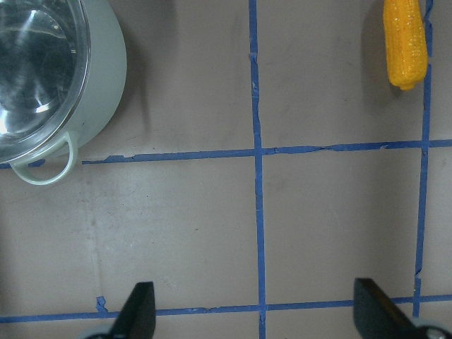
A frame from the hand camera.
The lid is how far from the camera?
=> I'd estimate 38.5 cm.
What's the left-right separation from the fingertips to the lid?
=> 22.9 cm to the left to line up with the lid.
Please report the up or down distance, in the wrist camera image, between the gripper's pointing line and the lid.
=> That's 18.7 cm up, gripper frame.
